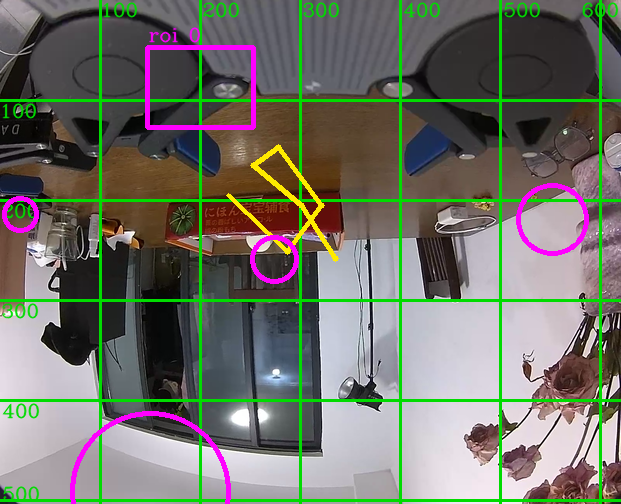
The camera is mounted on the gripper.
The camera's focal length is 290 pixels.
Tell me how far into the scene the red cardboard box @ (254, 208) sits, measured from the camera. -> Roughly 48.0 centimetres from the viewpoint.
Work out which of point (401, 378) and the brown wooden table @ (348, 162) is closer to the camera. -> The brown wooden table @ (348, 162), by the look of it.
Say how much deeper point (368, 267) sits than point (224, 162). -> Approximately 166.6 centimetres.
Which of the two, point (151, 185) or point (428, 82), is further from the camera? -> Point (151, 185), I'd say.
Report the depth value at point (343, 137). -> It's 30.5 centimetres away.
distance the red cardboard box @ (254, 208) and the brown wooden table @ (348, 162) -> That's roughly 18.9 centimetres.
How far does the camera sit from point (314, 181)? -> 43.2 centimetres from the camera.
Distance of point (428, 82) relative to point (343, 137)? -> Roughly 26.4 centimetres.
